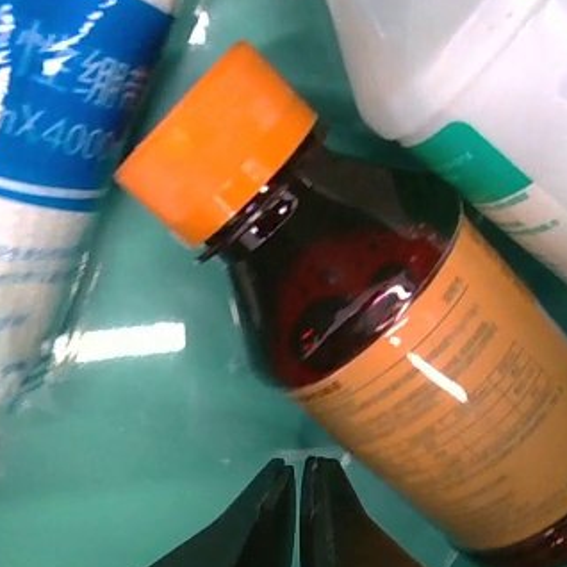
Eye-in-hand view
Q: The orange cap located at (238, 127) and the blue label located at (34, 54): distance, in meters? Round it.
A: 0.03
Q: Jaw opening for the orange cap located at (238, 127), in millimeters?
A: 15
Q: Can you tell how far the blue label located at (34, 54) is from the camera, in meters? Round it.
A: 0.09
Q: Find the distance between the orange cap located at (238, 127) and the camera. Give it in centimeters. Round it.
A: 9
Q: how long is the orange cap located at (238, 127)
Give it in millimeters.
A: 26
